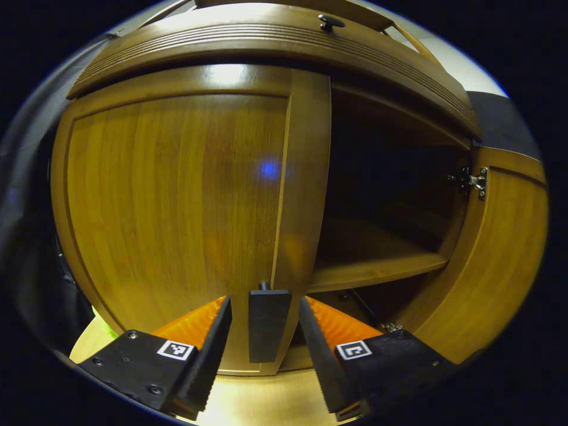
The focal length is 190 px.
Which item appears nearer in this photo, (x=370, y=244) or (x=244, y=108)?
(x=244, y=108)

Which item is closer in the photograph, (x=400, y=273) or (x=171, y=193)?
(x=171, y=193)

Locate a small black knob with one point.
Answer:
[331,22]

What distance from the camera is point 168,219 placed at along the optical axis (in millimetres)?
145

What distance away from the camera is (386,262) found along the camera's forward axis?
8.70 inches

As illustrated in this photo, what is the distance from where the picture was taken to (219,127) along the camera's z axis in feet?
0.432

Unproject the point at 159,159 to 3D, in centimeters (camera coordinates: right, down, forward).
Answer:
(-10.5, -5.3, 13.1)

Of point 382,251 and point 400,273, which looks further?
point 382,251

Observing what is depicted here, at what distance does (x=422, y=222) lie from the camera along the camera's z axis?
27.1 cm

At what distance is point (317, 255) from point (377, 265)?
0.267 feet

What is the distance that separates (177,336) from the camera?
70mm

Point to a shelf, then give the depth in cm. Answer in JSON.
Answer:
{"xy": [373, 266], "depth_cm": 21.0}

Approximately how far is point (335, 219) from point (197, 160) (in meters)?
0.359

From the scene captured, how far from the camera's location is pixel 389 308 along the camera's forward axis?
1.145 ft

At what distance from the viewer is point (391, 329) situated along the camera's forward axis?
0.303 m

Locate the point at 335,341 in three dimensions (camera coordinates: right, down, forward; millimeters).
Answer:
(29, 76, 76)

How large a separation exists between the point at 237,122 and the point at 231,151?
28 mm

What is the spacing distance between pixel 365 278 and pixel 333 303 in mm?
390

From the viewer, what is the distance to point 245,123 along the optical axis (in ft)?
0.439
